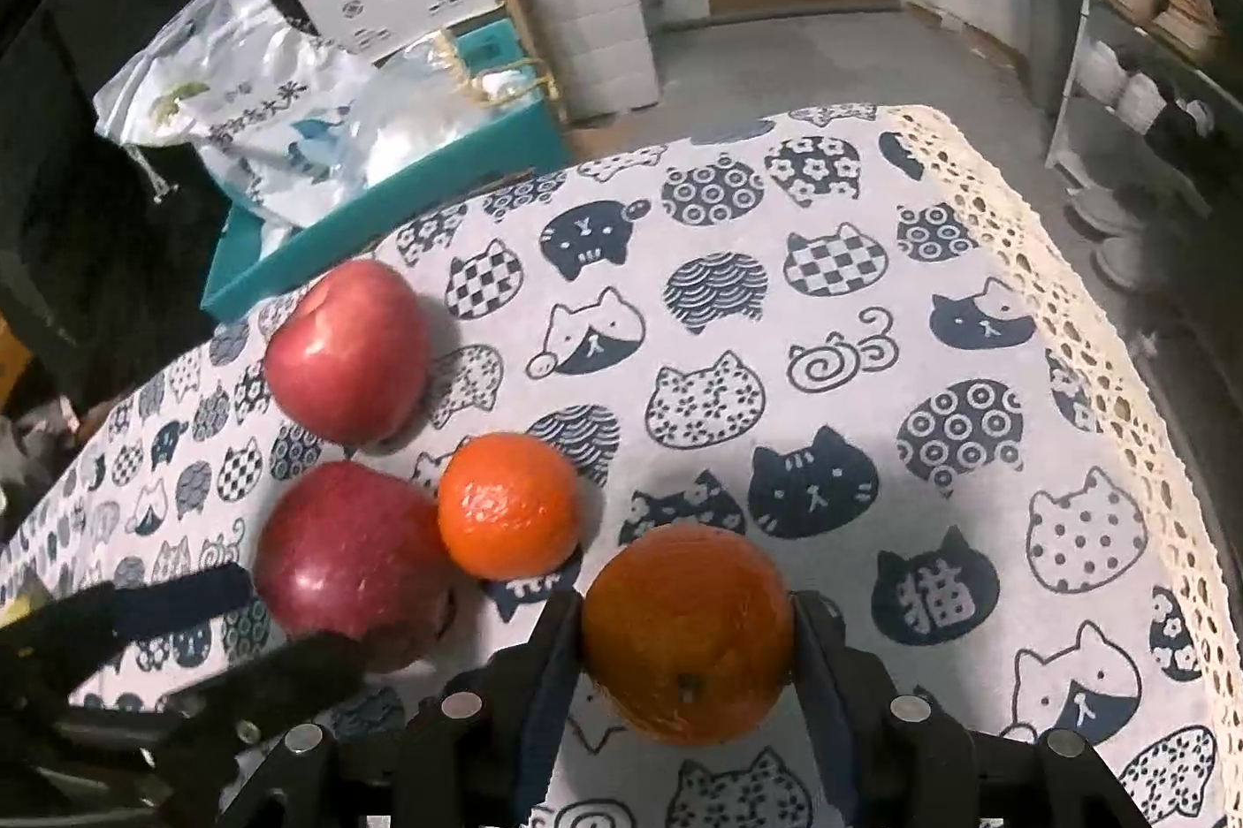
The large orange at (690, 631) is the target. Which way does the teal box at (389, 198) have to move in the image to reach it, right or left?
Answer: Right
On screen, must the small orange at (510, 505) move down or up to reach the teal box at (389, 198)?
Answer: Up
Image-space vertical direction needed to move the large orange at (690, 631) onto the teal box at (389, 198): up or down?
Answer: Up
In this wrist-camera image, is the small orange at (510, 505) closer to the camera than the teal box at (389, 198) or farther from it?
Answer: Closer
